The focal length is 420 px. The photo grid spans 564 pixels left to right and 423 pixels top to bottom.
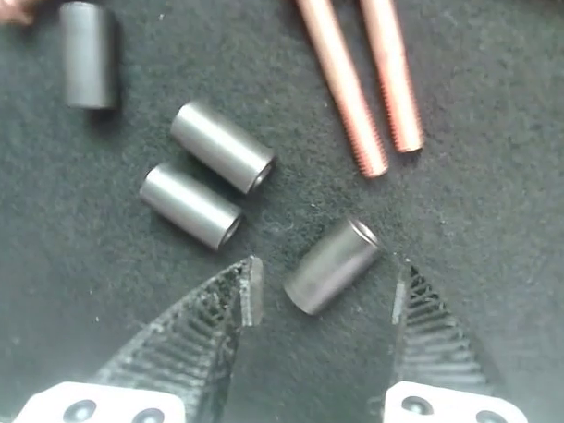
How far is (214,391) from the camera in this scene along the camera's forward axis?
0.301 ft

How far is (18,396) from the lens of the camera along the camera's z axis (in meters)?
0.21

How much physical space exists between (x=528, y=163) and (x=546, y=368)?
7.2cm

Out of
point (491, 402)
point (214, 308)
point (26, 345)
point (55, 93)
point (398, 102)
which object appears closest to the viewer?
point (491, 402)

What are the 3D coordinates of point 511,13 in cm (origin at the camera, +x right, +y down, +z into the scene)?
(7.3, -6.3, 13.4)

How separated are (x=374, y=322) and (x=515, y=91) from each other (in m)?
0.09

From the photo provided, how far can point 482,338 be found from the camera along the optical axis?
153 mm

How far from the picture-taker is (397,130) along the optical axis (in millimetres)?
143

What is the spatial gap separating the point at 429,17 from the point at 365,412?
0.15 metres

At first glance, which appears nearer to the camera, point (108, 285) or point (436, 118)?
point (436, 118)

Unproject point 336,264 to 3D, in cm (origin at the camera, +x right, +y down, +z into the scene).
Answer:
(1.9, 1.9, 14.8)

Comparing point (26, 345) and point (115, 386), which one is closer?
point (115, 386)

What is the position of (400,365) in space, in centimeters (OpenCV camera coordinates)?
(2.4, 3.2, 8.8)

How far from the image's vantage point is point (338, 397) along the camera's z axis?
0.557 ft

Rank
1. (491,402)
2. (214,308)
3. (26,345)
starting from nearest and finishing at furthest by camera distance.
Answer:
1. (491,402)
2. (214,308)
3. (26,345)

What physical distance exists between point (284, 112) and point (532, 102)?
81mm

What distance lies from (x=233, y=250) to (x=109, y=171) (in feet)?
0.20

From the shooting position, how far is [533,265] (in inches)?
5.71

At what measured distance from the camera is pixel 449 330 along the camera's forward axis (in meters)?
0.10

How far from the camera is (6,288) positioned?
0.640 ft

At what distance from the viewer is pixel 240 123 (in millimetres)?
159

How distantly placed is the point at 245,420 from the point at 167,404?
0.12 meters

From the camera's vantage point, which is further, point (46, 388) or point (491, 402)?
point (46, 388)
